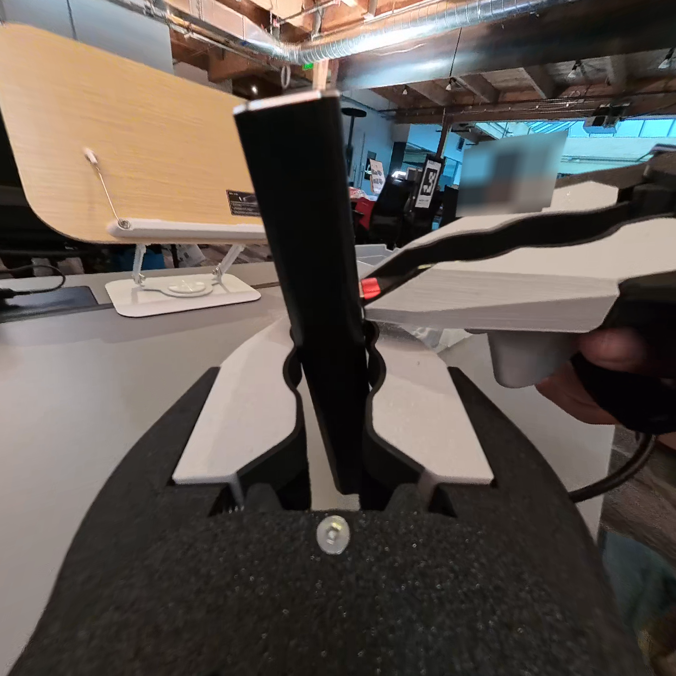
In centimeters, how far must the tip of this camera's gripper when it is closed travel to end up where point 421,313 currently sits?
6.0

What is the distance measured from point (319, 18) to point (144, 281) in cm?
638.4

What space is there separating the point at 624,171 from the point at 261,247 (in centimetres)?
409.5

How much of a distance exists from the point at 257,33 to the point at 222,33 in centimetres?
56.4

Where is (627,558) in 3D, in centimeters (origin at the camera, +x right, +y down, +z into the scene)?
(29.0, 22.1, 28.4)

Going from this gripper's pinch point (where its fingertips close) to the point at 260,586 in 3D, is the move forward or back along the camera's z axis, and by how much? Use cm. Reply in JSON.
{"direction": "back", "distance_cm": 10.0}

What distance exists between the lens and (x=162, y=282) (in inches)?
20.54

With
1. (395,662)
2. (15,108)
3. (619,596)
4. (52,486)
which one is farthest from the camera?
(15,108)

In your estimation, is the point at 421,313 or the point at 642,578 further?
the point at 642,578

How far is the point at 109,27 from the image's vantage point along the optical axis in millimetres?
4234

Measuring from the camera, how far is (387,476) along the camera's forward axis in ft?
0.23

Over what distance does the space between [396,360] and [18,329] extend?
48.4 centimetres

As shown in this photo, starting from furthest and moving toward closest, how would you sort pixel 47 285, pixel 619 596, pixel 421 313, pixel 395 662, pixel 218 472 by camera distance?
pixel 47 285
pixel 619 596
pixel 421 313
pixel 218 472
pixel 395 662

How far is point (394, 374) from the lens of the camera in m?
0.09

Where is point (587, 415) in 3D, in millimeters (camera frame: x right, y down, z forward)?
(125, 39, 142)

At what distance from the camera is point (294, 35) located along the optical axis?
16.066 ft

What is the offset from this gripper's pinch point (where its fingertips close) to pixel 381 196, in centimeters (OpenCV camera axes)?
(43.6, -139.3, 267.1)

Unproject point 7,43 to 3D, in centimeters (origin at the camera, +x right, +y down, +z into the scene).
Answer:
(-34.7, -30.9, 29.8)

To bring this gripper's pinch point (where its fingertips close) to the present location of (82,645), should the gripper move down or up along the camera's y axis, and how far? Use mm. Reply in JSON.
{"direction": "down", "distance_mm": 51}

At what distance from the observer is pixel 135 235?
352mm

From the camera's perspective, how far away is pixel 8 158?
1132mm

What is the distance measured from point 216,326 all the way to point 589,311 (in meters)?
0.43

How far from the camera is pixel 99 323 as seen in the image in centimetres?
38.3

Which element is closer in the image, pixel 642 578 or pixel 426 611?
pixel 426 611

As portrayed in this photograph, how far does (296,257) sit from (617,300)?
8.2cm

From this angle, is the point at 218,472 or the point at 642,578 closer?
the point at 218,472

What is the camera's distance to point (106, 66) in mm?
351
